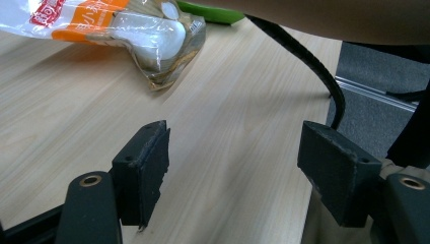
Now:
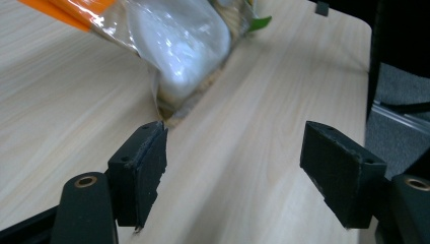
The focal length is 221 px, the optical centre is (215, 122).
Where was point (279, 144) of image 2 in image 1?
[255, 105]
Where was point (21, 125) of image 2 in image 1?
[56, 98]
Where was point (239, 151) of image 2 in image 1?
[222, 110]
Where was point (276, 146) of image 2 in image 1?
[252, 106]
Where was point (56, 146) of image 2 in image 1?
[81, 111]
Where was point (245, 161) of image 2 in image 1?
[227, 117]
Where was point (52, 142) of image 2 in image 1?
[78, 108]
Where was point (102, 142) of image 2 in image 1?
[115, 107]
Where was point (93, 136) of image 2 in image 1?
[108, 103]
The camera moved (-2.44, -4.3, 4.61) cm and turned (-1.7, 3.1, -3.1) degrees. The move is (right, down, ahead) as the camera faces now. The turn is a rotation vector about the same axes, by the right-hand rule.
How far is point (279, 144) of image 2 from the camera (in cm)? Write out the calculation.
Match in image 1: (255, 105)
Lens distortion: small
Without the rotation = (255, 105) rotated by (1.7, -3.1, 3.1) degrees = (244, 100)
Parallax in y = 100 - 144 = -44 px
Pixels from centre = 100 - 122 = -22 px
Depth = (focal length × move down - pixels from centre × move ahead) / parallax = (221 × (-4.3) - (-22) × 4.61) / (-44) = (-950.3 - (-101.42)) / (-44) = -848.88 / (-44) = 19.3 cm
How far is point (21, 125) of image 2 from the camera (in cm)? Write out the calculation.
Match in image 1: (56, 98)
Lens distortion: small
Without the rotation = (56, 98) rotated by (1.7, -3.1, 3.1) degrees = (38, 81)
Parallax in y = 81 - 125 = -44 px
Pixels from centre = 81 - 122 = -41 px
Depth = (focal length × move down - pixels from centre × move ahead) / parallax = (221 × (-4.3) - (-41) × 4.61) / (-44) = (-950.3 - (-189.01)) / (-44) = -761.29 / (-44) = 17.3 cm
